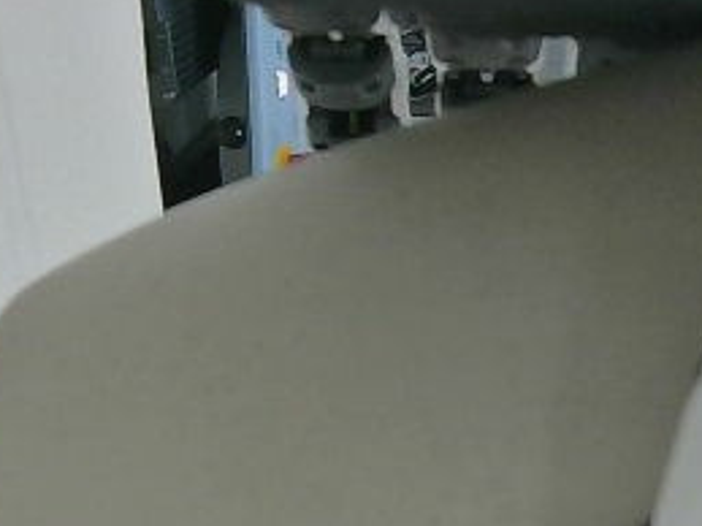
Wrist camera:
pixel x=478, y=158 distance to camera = 0.12 metres
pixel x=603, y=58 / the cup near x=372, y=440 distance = 0.05 metres
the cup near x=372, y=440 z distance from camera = 0.12 metres
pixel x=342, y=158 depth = 0.14 metres
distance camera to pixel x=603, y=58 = 0.13 metres
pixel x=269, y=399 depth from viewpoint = 0.13 metres
